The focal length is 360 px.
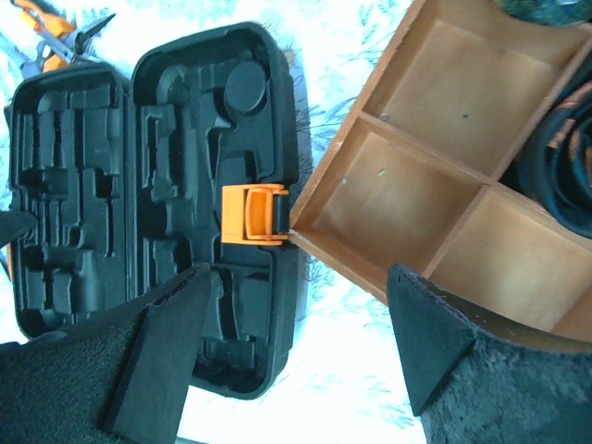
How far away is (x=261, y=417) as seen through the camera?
0.295m

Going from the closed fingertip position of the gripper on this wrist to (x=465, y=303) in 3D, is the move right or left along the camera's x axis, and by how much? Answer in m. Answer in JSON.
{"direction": "right", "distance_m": 0.046}

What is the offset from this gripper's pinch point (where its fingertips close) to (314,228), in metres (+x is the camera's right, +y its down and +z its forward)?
(0.012, -0.017, 0.117)

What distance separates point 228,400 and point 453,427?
261mm

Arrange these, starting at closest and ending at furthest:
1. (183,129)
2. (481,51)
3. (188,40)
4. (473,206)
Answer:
(473,206) < (481,51) < (188,40) < (183,129)

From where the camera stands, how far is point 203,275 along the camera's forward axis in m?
0.139

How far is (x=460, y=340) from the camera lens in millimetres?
81

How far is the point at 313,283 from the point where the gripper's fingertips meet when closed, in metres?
0.129

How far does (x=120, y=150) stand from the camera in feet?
0.997

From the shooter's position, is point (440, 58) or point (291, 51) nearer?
point (440, 58)

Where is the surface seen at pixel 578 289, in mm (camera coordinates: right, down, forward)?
(165, 37, 212)

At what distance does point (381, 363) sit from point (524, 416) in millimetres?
210

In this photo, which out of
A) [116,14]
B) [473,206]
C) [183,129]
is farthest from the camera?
[116,14]

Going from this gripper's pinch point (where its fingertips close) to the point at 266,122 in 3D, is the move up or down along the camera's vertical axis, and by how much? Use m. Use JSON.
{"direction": "up", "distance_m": 0.087}

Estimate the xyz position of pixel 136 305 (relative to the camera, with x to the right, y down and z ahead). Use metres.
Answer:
(-0.044, 0.021, 0.096)

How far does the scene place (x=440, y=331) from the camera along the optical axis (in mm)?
92

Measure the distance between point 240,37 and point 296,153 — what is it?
0.087 m

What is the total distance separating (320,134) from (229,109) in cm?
6.8

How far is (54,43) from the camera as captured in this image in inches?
13.61

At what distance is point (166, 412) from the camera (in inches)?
4.00

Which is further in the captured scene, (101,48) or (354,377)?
(101,48)

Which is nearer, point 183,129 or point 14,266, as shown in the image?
point 183,129

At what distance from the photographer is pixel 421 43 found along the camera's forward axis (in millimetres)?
236

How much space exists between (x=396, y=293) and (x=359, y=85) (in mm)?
176

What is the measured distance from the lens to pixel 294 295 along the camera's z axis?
0.850 feet

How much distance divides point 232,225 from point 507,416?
0.598 ft

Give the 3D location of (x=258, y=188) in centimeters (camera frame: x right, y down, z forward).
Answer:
(-2.5, -2.3, 21.9)
